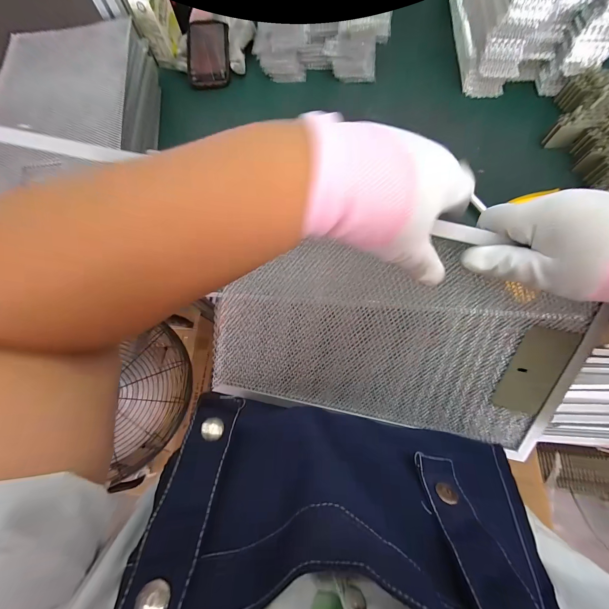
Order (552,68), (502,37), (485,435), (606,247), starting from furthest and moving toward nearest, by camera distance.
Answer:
1. (552,68)
2. (502,37)
3. (485,435)
4. (606,247)

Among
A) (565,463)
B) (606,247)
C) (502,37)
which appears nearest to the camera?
(606,247)

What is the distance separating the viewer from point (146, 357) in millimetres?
715

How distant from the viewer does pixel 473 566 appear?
0.143m

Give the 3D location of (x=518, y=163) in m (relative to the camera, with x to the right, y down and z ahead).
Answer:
(0.384, -0.252, 0.492)

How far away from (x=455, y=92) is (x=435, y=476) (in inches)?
25.59

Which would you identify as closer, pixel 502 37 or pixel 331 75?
pixel 502 37

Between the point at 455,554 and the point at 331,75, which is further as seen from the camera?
the point at 331,75

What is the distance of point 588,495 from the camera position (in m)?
0.575

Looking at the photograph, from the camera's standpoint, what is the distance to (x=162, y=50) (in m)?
0.543

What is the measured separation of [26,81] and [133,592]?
0.733m

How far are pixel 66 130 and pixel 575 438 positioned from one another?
40.17 inches

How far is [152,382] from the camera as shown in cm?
72.5

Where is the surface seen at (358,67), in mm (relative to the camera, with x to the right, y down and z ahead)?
(100, -436, 506)

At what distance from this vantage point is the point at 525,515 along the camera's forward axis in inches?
6.98

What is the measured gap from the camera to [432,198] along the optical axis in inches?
5.90

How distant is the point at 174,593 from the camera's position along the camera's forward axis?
0.128 meters

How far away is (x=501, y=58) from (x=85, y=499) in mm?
739

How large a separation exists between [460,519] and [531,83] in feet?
2.384

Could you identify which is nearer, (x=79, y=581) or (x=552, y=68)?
(x=79, y=581)

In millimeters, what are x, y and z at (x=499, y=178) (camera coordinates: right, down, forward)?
(357, -231, 502)

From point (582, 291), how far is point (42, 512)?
31.3 centimetres

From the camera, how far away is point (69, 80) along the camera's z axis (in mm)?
485
